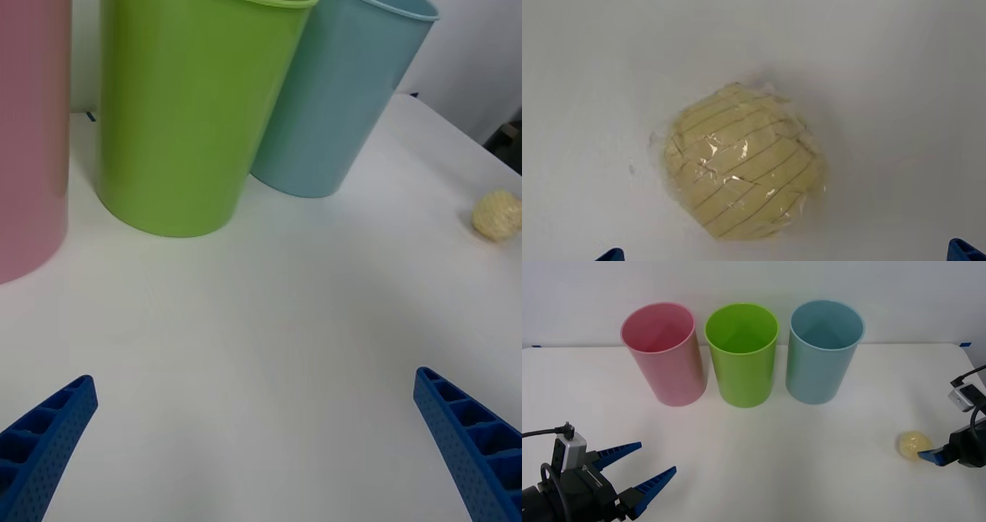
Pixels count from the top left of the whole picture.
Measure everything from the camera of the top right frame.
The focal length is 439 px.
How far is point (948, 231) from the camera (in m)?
0.224
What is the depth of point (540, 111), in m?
0.217
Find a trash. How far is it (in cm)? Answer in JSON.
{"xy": [744, 161], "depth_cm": 16.5}
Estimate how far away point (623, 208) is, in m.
0.218
